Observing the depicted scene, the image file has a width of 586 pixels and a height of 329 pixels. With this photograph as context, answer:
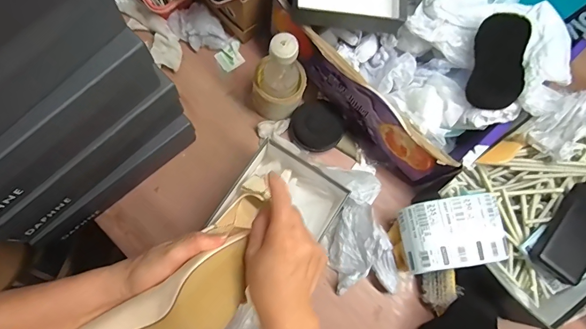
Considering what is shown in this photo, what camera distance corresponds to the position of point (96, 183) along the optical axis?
0.52 m

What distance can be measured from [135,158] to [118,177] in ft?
0.13

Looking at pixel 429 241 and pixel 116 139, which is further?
pixel 429 241

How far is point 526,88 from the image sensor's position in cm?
51.7

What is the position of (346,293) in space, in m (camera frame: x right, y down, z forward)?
(0.088, 0.220, 0.611)

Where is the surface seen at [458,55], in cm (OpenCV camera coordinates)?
(23.9, -15.8, 56.2)

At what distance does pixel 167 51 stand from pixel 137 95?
0.893 ft

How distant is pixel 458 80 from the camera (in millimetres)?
590

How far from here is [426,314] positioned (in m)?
0.61

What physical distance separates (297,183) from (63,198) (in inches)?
13.88

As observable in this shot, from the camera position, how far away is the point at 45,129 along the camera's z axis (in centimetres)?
35.9

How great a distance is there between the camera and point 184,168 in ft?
2.12

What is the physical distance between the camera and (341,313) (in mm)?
607

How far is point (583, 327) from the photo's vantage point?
0.62m

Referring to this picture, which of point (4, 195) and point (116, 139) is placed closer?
point (4, 195)

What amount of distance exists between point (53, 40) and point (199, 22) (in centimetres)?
40.4

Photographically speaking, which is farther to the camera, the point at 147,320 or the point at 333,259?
the point at 333,259

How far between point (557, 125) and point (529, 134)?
40mm

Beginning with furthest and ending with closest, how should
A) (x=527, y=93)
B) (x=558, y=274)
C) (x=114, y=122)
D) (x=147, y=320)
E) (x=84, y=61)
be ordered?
(x=558, y=274) > (x=527, y=93) > (x=114, y=122) > (x=84, y=61) > (x=147, y=320)

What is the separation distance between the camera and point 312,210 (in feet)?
2.00

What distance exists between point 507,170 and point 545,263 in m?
0.16

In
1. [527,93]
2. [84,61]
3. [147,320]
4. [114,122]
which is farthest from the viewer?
[527,93]

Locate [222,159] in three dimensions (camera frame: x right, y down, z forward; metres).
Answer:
(-0.130, -0.007, 0.652)
